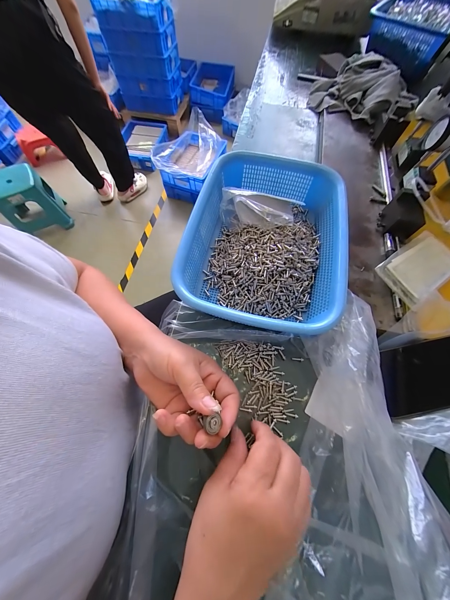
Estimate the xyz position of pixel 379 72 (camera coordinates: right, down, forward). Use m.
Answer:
(0.345, -0.507, 0.467)

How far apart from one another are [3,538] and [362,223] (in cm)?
50.7

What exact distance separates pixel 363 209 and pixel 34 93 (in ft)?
4.215

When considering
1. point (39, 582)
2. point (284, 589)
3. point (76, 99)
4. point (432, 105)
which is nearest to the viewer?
point (39, 582)

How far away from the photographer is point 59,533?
13.9cm

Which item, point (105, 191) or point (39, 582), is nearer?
point (39, 582)

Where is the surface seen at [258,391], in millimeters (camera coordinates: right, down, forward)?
(42, 115, 263)

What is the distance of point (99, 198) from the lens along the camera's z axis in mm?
1446

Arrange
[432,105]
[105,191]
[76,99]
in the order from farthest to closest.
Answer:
[105,191] > [76,99] > [432,105]

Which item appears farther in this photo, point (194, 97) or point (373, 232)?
point (194, 97)

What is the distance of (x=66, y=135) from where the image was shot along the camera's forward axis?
1.015 m

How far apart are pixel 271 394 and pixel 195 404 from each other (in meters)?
0.109

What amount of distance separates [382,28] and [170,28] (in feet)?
5.244

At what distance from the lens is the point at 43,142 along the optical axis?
1.560 m

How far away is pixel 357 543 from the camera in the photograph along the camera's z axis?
7.94 inches

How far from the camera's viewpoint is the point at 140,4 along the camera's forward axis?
1345 millimetres

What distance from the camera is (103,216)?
1434 mm

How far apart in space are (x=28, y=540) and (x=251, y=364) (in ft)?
0.731

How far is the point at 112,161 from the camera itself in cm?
119.7

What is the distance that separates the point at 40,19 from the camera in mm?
720

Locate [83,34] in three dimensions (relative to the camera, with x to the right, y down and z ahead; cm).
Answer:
(-65.1, -121.7, 96.3)

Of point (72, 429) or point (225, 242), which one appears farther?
point (225, 242)

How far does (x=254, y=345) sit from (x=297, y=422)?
103 mm
